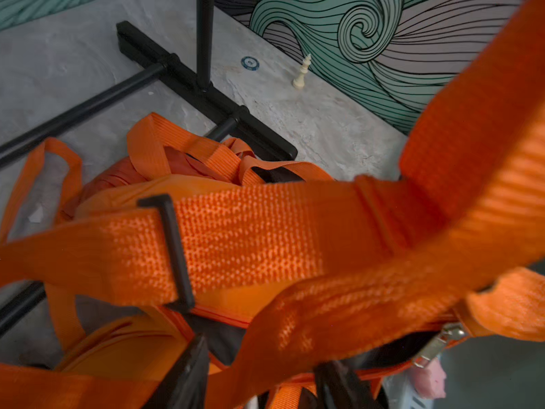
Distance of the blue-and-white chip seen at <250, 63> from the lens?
~19.8 inches
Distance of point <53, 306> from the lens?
~8.4 inches
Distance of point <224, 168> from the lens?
~12.8 inches
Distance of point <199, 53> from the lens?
~13.5 inches
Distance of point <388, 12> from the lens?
~19.1 inches
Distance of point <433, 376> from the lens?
~10.9 inches
